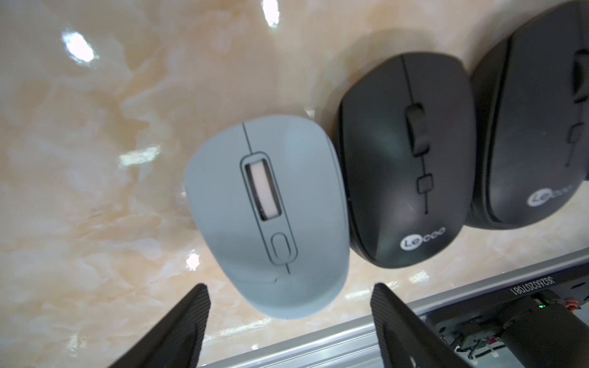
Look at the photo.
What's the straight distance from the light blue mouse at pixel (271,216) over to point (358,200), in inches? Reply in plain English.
As the crow flies, the light blue mouse at pixel (271,216) to point (358,200) is 1.4 inches.
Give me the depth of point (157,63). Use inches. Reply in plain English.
Point (157,63) lies at roughly 2.8 inches from the camera.
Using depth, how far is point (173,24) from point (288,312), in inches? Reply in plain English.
Taking depth into account, point (173,24) and point (288,312) are 4.3 inches apart.
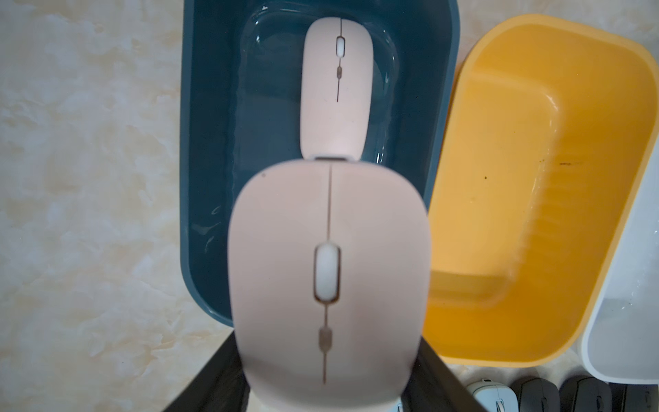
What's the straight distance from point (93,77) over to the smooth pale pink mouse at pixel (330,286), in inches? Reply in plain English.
As the crow flies, point (93,77) to the smooth pale pink mouse at pixel (330,286) is 10.0 inches.
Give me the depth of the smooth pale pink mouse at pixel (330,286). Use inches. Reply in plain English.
The smooth pale pink mouse at pixel (330,286) lies at roughly 2.3 inches from the camera.
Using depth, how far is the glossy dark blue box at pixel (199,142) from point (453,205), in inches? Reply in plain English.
Taking depth into account, the glossy dark blue box at pixel (199,142) and point (453,205) are 9.0 inches apart.
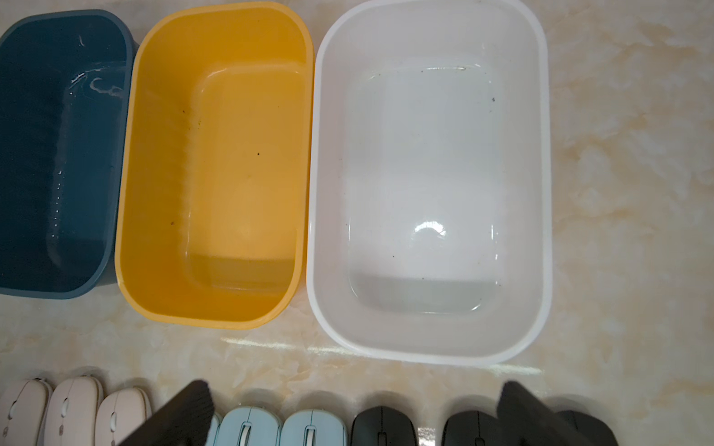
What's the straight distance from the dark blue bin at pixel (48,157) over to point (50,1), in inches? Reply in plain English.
As the crow flies, the dark blue bin at pixel (48,157) to point (50,1) is 7.8 inches.
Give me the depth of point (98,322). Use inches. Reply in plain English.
Point (98,322) lies at roughly 12.6 inches from the camera.
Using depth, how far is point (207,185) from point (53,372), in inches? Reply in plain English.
Taking depth into account, point (207,185) and point (53,372) are 10.2 inches apart.
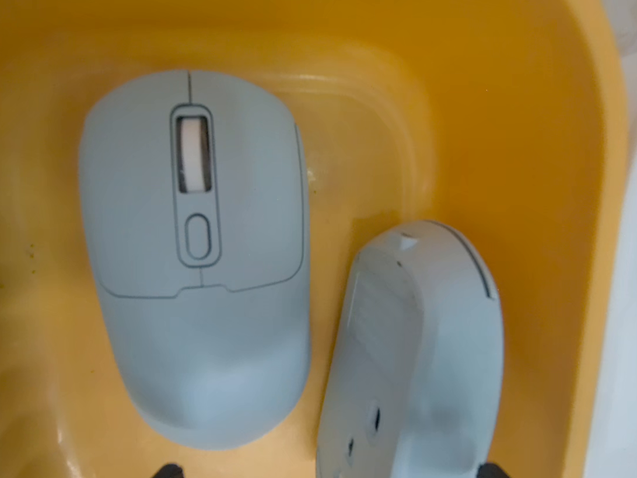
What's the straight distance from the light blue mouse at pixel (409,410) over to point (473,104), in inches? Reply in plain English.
As the crow flies, the light blue mouse at pixel (409,410) to point (473,104) is 3.0 inches.
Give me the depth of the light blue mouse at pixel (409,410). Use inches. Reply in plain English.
The light blue mouse at pixel (409,410) lies at roughly 3.6 inches from the camera.
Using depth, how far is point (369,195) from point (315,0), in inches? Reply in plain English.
Taking depth into account, point (369,195) and point (315,0) are 2.3 inches apart.
